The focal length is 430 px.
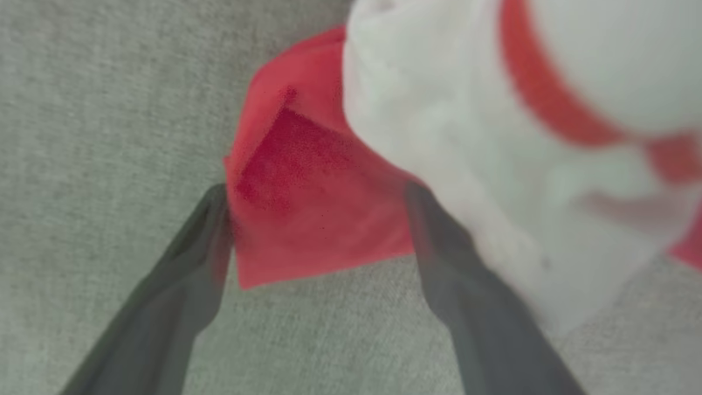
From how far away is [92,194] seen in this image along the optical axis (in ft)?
0.357

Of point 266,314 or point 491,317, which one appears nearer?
point 491,317

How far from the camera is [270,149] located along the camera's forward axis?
9.8 centimetres

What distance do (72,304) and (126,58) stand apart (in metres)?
0.073

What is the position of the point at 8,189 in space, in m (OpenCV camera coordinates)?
(-0.091, -0.002, 0.110)

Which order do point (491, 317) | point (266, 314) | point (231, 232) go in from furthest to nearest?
point (266, 314) > point (231, 232) > point (491, 317)

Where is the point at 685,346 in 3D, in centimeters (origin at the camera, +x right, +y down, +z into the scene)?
(10.4, 4.7, 13.5)

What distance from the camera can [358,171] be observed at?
10.2 cm

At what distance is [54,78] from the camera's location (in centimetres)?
9.8

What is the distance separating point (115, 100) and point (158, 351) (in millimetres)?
63

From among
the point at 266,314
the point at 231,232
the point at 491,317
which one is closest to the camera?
the point at 491,317

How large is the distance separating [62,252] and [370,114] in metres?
0.093

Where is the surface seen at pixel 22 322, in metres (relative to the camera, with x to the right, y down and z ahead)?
(-0.098, 0.037, 0.126)

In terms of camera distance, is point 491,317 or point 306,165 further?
point 306,165

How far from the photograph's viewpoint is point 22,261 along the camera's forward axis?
118 millimetres

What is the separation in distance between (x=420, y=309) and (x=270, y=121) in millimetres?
66

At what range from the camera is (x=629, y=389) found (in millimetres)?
140

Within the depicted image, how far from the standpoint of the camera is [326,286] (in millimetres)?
117

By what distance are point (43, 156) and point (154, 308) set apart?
0.211ft

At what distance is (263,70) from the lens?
93 millimetres

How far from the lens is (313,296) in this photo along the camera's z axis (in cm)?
11.8

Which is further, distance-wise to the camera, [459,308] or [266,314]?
[266,314]

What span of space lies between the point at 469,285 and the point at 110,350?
5.8cm
